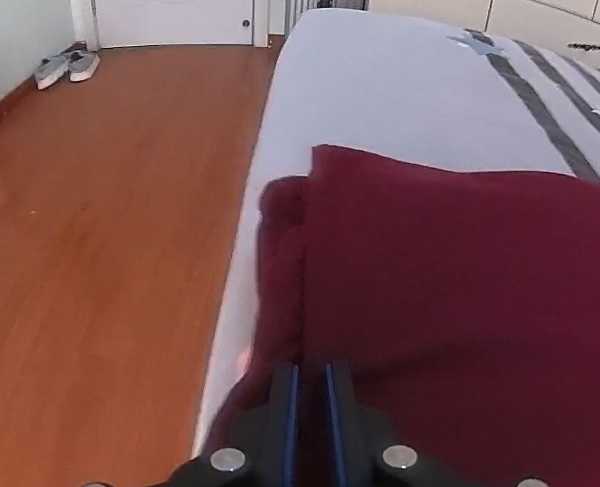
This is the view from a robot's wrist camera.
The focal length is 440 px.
Q: Give me the depth of the surface at column 336, row 28. Report lengths in centimetres.
A: 59.5 centimetres
Q: How far is the dark red garment near column 496, row 291 from where the picture was taken, in centimetres?
A: 15.0 centimetres
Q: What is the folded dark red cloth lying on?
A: the bed
Q: Estimate how far from the lens the wooden floor near column 1, row 291 is. Report lengths in centimetres.
A: 85.0 centimetres
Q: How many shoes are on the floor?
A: two
Q: Measure the dark red garment near column 496, row 291 to the surface at column 160, row 386, straight line. Report lengths in centimetres.
A: 72.3 centimetres
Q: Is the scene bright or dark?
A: The scene is brightly lit.
